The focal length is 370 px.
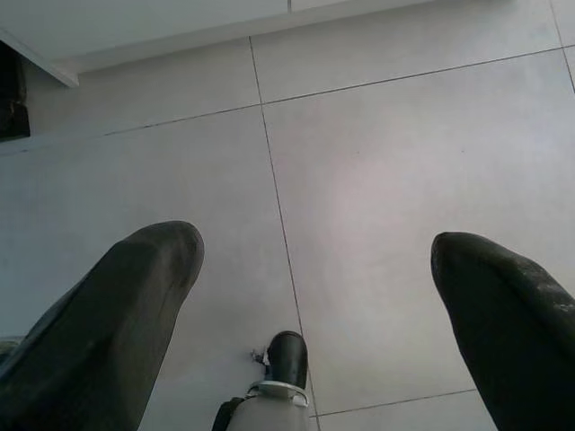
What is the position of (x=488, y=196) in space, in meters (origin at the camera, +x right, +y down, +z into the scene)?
(0.356, -0.027, 0.644)

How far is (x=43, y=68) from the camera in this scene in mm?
654

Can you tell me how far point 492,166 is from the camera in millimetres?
650

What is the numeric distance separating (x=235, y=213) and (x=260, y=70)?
10.75 inches

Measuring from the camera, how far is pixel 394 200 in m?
0.647

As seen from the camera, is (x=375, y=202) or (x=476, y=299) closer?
(x=476, y=299)

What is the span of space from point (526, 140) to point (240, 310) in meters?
0.597

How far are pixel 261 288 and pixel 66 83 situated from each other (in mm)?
548

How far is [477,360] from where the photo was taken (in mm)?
80

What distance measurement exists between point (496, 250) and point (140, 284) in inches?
2.91

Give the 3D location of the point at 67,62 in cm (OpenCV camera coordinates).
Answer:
(-42.7, -28.9, 70.3)

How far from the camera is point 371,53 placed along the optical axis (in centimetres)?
68.3

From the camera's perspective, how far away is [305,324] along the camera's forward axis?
0.630m

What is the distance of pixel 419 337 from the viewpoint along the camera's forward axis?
2.015 ft

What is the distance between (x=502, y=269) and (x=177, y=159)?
0.660 m

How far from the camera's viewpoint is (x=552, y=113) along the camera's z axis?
2.164 ft

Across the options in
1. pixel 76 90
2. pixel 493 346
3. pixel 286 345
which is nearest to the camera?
pixel 493 346

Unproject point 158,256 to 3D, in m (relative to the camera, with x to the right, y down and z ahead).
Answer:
(-0.027, 0.009, 0.075)

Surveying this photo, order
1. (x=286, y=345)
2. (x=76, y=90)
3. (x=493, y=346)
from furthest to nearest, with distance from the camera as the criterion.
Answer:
1. (x=76, y=90)
2. (x=286, y=345)
3. (x=493, y=346)

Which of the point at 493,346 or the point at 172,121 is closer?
the point at 493,346

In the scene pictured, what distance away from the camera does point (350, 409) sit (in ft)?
1.998

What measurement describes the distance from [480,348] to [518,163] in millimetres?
690
